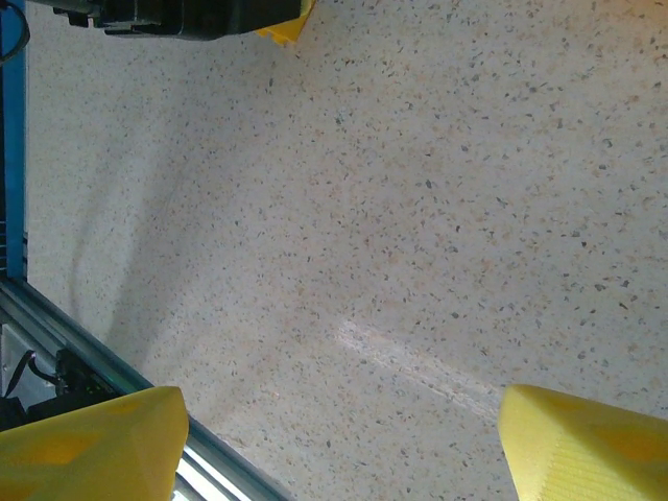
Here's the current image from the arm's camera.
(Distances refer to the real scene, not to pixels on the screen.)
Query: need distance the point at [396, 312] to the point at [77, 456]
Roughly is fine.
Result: Approximately 201mm.
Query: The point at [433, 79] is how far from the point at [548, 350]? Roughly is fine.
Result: Approximately 153mm.
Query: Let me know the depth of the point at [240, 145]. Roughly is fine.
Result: Approximately 304mm.
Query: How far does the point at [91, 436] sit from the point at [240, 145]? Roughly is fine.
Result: Approximately 263mm.
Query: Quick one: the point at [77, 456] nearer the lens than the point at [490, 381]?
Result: Yes.
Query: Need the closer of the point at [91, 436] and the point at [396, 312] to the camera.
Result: The point at [91, 436].
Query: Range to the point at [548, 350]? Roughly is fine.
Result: Approximately 203mm.
